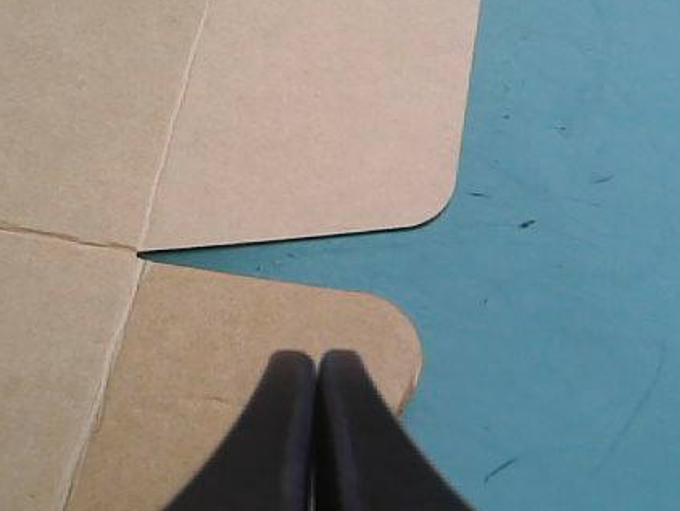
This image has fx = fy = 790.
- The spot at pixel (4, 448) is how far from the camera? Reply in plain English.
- Looks like 22.6 centimeters.
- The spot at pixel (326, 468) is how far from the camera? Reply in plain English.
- Looks like 9.6 centimeters.
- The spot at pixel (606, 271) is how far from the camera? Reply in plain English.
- Looks like 26.2 centimeters.
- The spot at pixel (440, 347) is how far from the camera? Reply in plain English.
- Looks like 24.8 centimeters.
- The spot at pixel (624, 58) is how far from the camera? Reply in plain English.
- Looks like 29.7 centimeters.
